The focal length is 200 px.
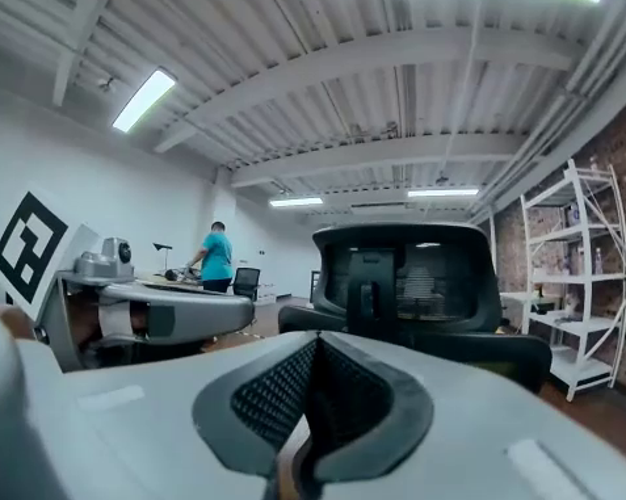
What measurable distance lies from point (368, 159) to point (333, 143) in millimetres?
617

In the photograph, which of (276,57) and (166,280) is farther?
(166,280)

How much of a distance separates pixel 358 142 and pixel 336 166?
51.2 cm

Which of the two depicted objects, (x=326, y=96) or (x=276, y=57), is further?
(x=326, y=96)

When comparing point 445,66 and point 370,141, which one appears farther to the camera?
point 370,141

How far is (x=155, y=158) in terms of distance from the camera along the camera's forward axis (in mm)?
2605

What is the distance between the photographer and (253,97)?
1.603 metres

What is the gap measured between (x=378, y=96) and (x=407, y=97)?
1.115 feet

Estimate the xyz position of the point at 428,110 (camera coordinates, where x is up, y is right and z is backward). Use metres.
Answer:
(1.685, 1.415, -1.861)

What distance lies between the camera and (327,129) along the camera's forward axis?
2.500 metres

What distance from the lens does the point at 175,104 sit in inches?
75.81

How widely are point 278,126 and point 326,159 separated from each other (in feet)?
2.946

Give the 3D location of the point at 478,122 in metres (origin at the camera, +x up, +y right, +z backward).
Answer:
(1.639, 2.183, -1.810)

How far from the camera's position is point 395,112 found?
2.004 meters

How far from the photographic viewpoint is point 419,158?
7.865 ft

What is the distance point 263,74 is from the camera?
5.051 feet

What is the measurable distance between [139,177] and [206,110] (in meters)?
1.665

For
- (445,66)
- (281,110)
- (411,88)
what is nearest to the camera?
(445,66)

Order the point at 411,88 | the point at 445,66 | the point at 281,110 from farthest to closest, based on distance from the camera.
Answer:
the point at 281,110
the point at 411,88
the point at 445,66

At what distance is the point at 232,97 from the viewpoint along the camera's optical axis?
1.715 meters

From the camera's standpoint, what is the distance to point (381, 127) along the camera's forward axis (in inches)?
92.40

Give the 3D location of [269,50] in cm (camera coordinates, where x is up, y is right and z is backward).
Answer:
(184.8, -42.9, -131.2)

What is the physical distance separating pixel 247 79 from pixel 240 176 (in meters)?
2.231
